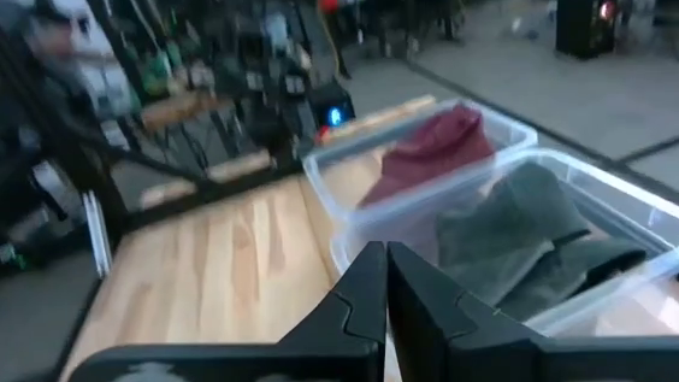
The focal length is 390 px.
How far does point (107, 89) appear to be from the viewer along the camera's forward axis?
1849 mm

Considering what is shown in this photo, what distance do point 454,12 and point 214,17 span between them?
14.741ft

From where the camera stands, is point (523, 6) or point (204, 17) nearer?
point (204, 17)

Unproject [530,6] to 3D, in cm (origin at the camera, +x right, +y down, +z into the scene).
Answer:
(224.7, -216.5, 453.3)

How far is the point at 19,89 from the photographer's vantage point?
65.2 cm

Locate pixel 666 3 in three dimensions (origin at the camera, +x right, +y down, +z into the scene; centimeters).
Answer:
(240.3, -138.0, 278.6)

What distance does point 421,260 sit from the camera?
0.090m

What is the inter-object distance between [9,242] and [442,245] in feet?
2.966

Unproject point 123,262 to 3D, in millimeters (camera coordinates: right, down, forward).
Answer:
(-397, 131, 733)

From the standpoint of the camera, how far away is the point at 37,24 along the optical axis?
1732 mm

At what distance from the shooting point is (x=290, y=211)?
0.720 meters

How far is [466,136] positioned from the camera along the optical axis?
0.421 metres

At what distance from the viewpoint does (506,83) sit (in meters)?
3.104

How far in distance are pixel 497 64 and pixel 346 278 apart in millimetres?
3869

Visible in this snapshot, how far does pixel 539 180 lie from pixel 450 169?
149 millimetres

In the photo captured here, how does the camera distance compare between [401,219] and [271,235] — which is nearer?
[401,219]

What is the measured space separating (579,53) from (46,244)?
3.647 meters

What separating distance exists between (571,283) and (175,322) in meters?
0.505

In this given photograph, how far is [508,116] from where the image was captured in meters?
2.654

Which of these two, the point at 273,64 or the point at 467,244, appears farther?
the point at 273,64

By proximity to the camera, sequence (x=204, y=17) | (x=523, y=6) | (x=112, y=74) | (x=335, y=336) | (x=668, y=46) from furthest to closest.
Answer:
(x=523, y=6), (x=668, y=46), (x=112, y=74), (x=204, y=17), (x=335, y=336)

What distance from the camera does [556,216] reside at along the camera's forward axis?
0.267 m

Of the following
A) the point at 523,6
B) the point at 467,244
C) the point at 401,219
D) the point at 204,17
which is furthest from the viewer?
the point at 523,6
